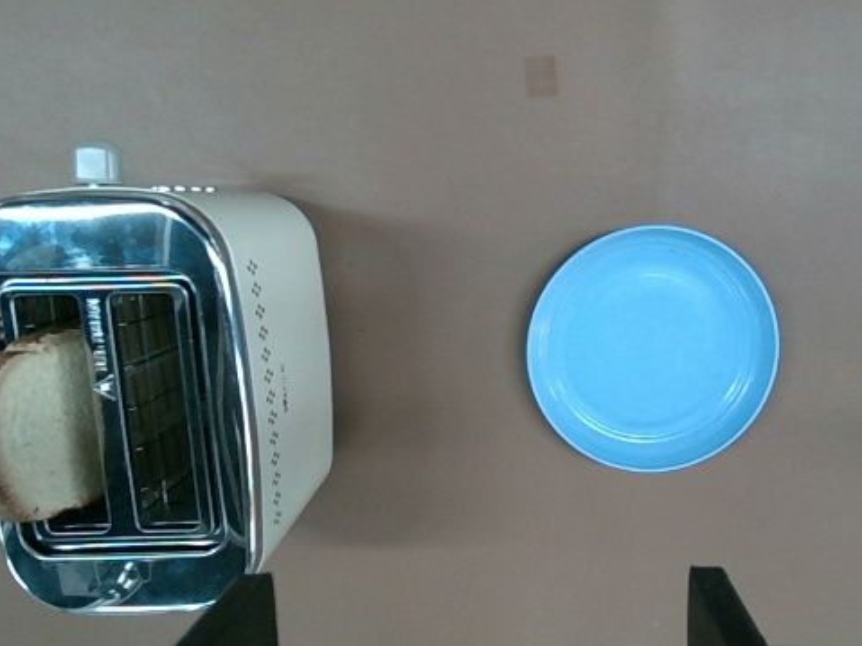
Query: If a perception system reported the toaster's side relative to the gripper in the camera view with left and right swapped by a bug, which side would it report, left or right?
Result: Right.
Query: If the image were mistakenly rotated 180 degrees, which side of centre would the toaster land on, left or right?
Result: Right.
